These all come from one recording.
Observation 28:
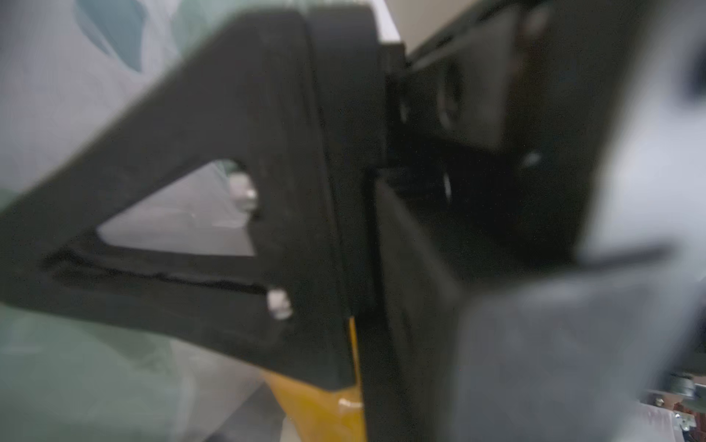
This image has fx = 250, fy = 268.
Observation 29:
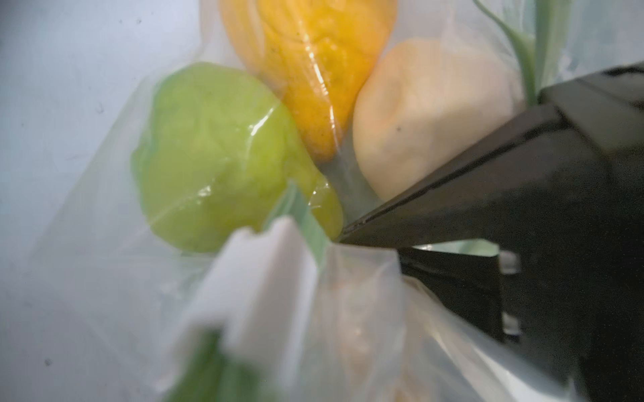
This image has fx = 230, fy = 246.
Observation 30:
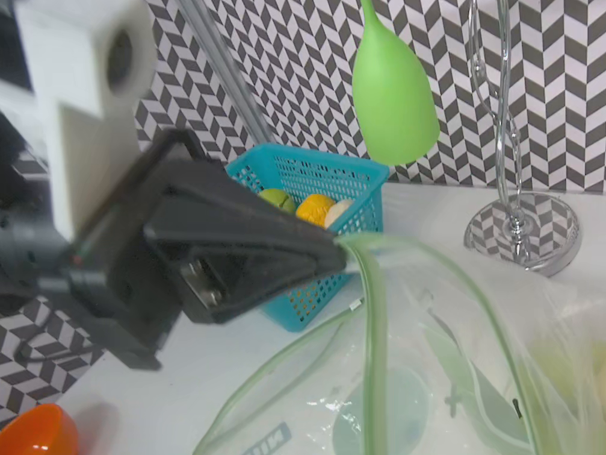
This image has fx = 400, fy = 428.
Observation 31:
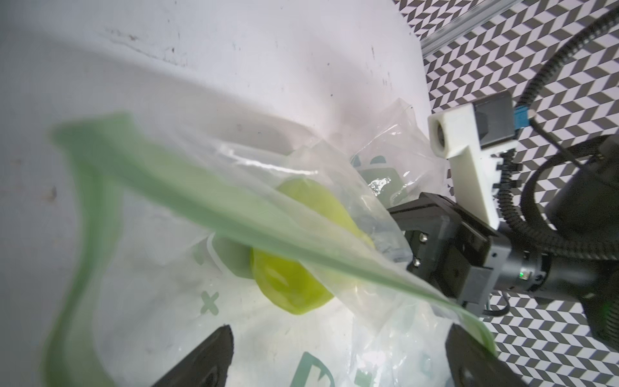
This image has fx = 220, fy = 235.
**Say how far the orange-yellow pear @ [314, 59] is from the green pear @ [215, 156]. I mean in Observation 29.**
5.3cm.

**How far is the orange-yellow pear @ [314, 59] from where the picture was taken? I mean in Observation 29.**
8.9cm.

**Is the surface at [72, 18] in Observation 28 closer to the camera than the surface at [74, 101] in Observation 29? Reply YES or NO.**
YES.

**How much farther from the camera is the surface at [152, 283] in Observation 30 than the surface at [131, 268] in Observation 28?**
13.0cm.

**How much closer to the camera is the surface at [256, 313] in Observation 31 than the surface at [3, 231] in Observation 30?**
5.0cm.

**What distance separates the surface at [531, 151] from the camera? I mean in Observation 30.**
51.5cm.

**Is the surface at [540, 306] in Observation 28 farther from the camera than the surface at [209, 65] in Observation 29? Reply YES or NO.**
NO.

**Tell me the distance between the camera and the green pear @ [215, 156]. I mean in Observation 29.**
7.5cm.

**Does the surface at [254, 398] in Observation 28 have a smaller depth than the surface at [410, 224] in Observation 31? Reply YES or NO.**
YES.

